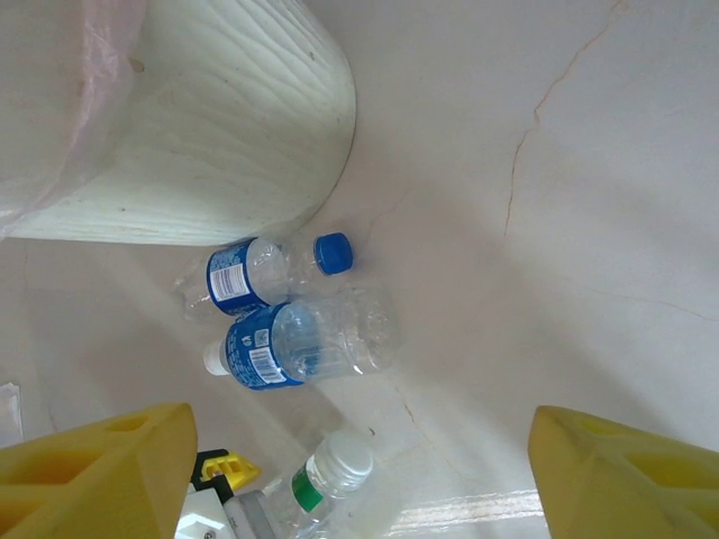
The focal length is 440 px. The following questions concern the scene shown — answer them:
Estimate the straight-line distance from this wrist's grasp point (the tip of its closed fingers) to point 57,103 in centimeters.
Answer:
16.3

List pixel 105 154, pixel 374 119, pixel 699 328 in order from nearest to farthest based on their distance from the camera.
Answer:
pixel 105 154 < pixel 699 328 < pixel 374 119

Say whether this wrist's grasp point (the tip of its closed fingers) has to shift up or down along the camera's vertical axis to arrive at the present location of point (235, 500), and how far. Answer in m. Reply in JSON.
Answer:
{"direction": "down", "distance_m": 0.092}

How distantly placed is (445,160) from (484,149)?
2.9 cm

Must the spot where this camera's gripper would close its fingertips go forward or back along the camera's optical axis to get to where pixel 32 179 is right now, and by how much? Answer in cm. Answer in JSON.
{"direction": "forward", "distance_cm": 7.9}

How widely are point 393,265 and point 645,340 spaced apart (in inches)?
6.65

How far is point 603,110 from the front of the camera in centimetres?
27.5

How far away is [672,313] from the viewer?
0.252 m

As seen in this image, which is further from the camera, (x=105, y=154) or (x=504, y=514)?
(x=504, y=514)

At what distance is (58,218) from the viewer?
21.8 cm

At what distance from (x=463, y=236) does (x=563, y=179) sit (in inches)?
2.90

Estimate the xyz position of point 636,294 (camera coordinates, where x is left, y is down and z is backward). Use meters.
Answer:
(-0.166, 0.015, -0.261)

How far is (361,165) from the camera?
35.6 cm

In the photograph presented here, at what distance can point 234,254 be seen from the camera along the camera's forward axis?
1.134ft

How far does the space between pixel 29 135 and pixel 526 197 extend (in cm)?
26.8

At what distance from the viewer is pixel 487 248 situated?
0.305m

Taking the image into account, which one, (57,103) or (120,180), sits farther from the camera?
(120,180)

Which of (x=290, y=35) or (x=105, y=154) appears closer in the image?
(x=105, y=154)

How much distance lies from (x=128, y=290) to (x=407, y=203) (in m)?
0.339

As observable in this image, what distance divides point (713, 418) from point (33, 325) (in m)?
0.714

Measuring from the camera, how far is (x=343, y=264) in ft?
1.082

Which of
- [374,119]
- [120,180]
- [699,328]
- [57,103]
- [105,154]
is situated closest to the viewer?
[57,103]

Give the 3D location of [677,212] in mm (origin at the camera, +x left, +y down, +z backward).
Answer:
(-186, -33, -253)

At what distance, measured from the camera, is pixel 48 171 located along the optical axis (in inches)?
6.90

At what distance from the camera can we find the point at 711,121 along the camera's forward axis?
0.248 meters

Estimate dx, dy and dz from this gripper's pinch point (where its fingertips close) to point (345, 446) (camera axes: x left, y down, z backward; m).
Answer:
(0.010, 0.093, -0.222)

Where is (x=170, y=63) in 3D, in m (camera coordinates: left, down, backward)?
(0.082, -0.090, -0.191)
